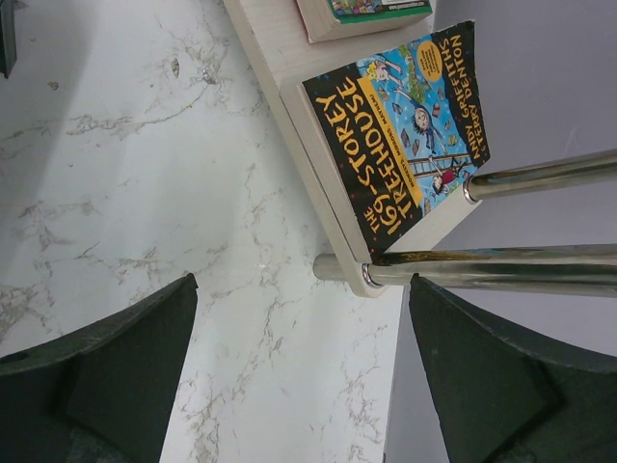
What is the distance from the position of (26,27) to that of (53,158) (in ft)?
0.260

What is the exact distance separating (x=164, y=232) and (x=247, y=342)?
0.348 feet

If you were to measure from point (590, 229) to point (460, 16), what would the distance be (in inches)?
14.69

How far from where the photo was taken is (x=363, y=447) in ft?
1.179

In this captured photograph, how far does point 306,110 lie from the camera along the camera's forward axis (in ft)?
0.778

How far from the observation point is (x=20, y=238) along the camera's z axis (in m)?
0.216

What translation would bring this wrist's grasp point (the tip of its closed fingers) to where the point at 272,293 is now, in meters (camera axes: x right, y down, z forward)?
(-0.026, 0.030, 0.163)

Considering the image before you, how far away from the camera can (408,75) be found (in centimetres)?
29.0

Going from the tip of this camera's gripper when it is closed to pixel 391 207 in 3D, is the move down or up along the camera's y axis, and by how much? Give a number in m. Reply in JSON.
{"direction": "up", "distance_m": 0.039}

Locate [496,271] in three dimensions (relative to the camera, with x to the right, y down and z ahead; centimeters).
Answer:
(10.3, 2.1, 20.2)

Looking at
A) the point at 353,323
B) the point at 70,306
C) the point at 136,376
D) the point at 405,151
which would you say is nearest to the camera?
the point at 136,376

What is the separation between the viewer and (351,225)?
0.859 ft

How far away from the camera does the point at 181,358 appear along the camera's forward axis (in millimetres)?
131

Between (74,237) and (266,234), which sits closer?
(74,237)

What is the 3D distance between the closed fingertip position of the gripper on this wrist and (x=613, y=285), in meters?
0.135

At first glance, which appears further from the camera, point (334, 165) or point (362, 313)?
point (362, 313)

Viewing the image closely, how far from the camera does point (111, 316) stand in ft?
0.334

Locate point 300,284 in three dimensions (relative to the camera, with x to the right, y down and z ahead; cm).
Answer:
(-0.6, 4.5, 32.8)

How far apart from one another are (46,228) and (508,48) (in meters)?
0.532

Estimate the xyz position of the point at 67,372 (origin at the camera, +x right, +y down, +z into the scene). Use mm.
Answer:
(-45, 26, 70)

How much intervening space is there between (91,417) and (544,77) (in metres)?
0.522

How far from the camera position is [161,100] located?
26.8 centimetres

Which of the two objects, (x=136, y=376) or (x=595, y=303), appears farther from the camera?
(x=595, y=303)

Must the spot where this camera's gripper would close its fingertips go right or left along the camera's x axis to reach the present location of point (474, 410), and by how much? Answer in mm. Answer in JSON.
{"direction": "right", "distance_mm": 43}

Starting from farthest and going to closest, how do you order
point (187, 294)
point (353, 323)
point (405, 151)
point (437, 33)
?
point (353, 323) > point (437, 33) > point (405, 151) > point (187, 294)

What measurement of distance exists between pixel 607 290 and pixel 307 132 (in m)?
0.181

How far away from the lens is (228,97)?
29.9cm
